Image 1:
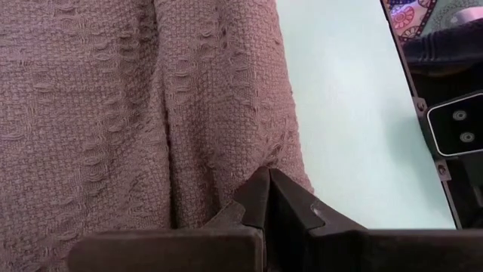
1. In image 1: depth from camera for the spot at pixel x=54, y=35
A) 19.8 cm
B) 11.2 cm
B
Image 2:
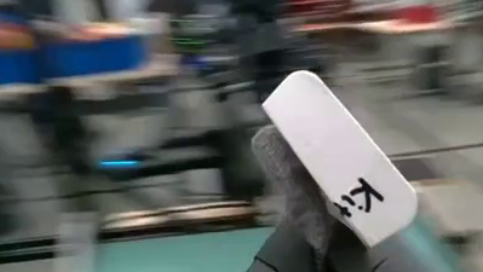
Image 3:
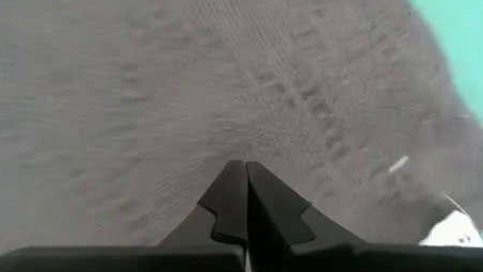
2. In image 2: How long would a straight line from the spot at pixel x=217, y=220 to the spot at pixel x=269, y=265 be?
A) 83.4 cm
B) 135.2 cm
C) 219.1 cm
A
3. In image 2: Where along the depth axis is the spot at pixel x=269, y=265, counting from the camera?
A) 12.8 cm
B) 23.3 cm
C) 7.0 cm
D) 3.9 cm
C
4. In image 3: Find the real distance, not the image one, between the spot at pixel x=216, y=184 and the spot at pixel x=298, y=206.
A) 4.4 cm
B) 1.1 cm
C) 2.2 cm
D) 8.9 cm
C
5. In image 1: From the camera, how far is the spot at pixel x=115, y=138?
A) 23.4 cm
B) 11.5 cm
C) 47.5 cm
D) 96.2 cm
B
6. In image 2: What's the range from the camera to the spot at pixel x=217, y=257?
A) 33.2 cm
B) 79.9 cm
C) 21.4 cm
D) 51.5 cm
B
